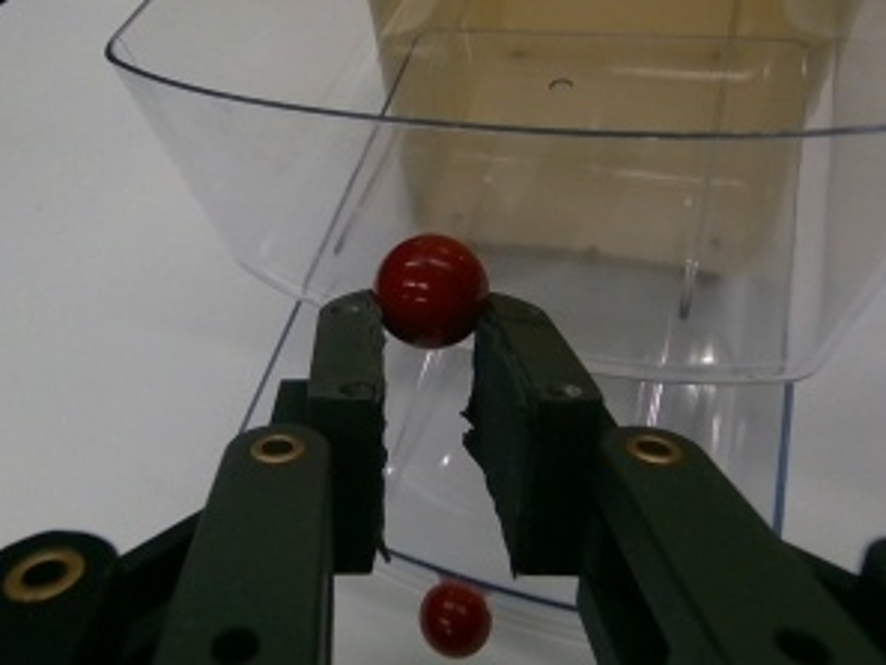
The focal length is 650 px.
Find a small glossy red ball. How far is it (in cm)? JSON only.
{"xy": [451, 606], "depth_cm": 15.2}
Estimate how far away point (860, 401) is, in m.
0.20
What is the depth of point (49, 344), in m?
0.29
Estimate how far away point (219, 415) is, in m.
0.25
